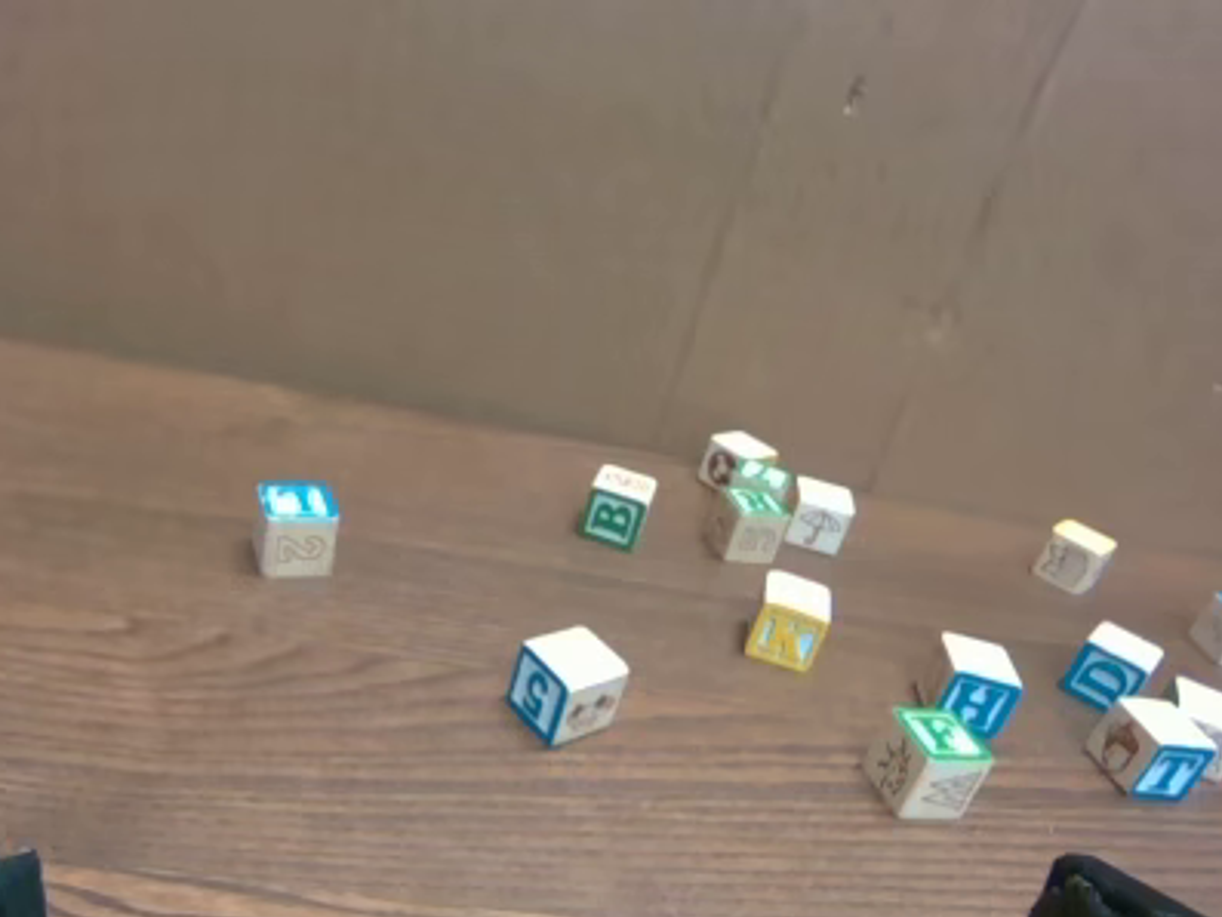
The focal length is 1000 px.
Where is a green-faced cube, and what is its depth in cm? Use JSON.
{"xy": [924, 764], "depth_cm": 37.2}
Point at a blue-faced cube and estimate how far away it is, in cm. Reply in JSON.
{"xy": [570, 675], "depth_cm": 36.6}
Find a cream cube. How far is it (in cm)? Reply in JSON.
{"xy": [1075, 552], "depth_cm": 58.2}
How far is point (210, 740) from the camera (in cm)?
34.4
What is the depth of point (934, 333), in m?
0.61
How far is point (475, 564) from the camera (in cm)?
47.9
